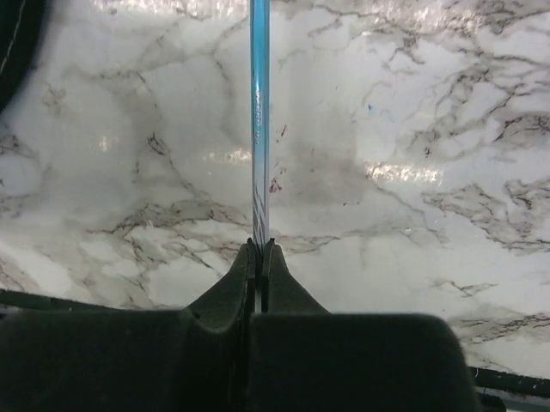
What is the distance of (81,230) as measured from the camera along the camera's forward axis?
0.708ft

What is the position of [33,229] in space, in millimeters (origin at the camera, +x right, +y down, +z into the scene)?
(-161, 14, 220)

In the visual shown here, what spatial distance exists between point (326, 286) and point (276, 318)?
18.3cm

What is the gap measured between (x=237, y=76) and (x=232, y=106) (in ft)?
0.048

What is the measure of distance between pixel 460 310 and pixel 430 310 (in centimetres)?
1.7

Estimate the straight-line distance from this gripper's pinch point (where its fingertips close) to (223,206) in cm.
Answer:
5.8

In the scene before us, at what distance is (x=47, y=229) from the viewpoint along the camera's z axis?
0.718ft

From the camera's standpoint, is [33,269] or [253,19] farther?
[33,269]

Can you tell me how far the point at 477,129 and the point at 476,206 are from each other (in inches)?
1.64

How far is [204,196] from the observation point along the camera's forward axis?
19.6cm

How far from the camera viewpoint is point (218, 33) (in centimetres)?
16.0

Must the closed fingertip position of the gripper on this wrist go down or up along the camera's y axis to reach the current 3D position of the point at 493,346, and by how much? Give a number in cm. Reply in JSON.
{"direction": "down", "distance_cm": 6.9}

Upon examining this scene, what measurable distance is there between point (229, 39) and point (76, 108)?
94 millimetres

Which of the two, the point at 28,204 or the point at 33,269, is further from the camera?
the point at 33,269

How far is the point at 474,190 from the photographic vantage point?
0.176 metres

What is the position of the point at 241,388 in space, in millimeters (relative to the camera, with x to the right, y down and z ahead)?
(-7, 35, 64)

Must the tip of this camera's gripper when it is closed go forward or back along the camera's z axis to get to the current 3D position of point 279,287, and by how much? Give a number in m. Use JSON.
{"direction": "back", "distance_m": 0.054}

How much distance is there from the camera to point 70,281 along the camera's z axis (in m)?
0.235

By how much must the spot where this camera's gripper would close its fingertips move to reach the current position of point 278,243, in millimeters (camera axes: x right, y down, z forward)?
(6, 2, 53)

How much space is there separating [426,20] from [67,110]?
188 millimetres

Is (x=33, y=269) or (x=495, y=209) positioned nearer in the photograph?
(x=495, y=209)

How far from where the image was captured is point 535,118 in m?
0.159

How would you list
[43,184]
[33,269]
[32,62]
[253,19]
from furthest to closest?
[33,269], [43,184], [32,62], [253,19]

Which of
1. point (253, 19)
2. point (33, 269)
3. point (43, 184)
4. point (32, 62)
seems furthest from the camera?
point (33, 269)

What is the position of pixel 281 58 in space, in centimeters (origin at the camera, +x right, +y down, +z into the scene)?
(0.2, -7.2, 16.2)

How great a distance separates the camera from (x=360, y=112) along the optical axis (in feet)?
0.548

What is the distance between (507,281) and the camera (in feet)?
0.637
